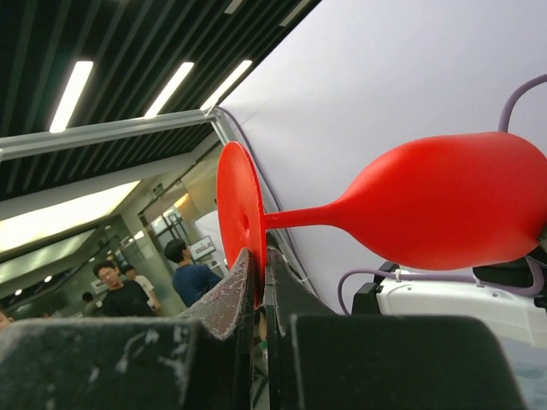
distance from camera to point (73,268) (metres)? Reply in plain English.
The depth of point (73,268) is 5.185 m.

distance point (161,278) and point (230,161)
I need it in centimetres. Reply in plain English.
Point (230,161) lies at a distance from point (161,278) of about 573.2 cm.

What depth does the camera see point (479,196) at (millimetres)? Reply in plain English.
The depth of point (479,196) is 154 mm.

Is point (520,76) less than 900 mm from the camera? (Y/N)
Y

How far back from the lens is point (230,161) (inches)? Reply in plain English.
The camera sees point (230,161) at a depth of 6.3 in.

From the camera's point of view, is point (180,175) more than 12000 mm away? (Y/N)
N

